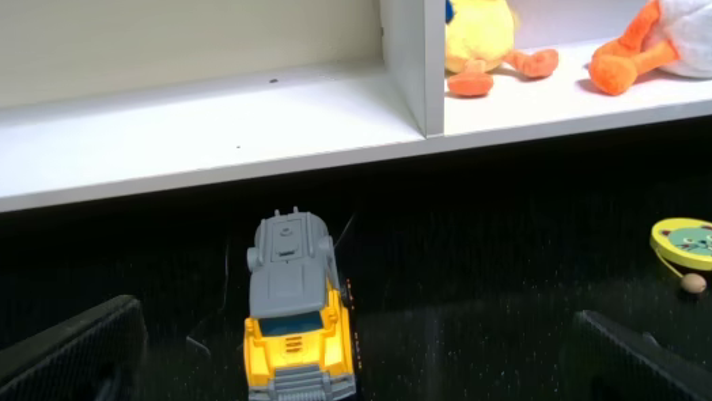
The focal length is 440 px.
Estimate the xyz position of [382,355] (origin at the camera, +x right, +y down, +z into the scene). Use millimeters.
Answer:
(16, 96, 275)

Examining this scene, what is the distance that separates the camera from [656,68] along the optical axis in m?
0.375

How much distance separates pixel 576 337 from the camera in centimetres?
9.6

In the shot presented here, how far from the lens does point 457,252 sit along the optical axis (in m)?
0.349

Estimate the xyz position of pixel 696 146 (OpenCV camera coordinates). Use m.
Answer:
(0.339, -0.054, 0.453)

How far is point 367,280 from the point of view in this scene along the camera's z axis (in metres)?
0.329

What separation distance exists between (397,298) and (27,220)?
38.7cm

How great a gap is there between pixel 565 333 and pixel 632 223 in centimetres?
13.8

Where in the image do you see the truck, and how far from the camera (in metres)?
(298, 318), 0.223 metres

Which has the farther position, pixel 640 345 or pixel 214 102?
pixel 214 102

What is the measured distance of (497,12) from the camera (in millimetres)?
364

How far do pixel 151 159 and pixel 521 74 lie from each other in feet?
1.053

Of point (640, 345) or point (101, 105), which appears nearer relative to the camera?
point (640, 345)

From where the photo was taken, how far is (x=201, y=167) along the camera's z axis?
11.77 inches

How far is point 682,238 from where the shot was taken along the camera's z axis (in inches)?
13.13

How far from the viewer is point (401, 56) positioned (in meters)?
0.359

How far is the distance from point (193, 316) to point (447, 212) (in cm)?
22.5

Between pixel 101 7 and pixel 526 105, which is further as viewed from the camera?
pixel 101 7
